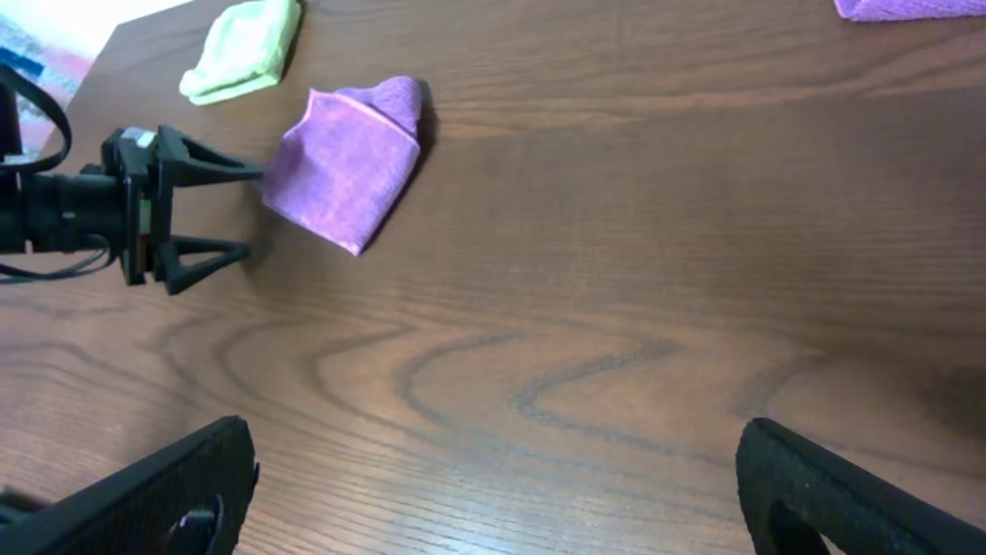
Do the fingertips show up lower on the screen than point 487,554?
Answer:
No.
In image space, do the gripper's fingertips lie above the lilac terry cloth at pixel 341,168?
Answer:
No.
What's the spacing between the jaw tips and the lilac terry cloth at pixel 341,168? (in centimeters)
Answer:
My estimate: 39.6 cm.
